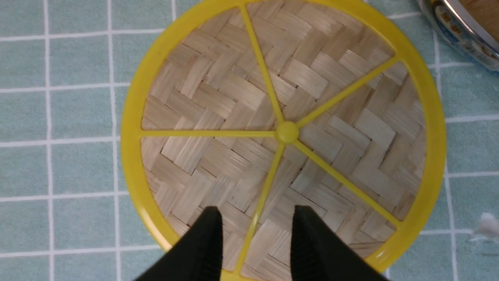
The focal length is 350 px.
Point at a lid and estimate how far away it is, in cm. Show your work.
Position in the image: (319, 78)
Edges: (121, 140), (444, 140)
Size in the image = 444 - 121 = 323 px
Actual size ≈ 21.2 cm
Depth = focal length × actual size / size in the image = 350 × 21.2 / 323 = 23.0 cm
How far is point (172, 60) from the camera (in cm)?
23.5
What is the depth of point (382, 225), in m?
0.226
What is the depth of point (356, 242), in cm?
22.5
